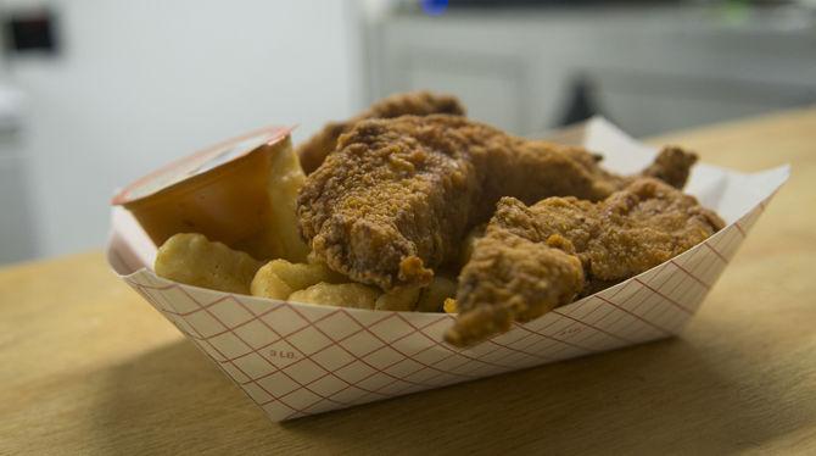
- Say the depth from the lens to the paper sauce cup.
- Roughly 373 millimetres from the viewpoint.
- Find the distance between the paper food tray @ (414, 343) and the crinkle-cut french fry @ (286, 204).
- Around 68 millimetres.
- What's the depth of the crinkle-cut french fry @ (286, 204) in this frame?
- About 376 millimetres.
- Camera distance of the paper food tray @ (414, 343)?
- The paper food tray @ (414, 343) sits about 335 millimetres away.
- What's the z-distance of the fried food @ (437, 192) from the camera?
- That's 361 millimetres.
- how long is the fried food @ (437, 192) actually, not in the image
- It comes to about 117 millimetres.
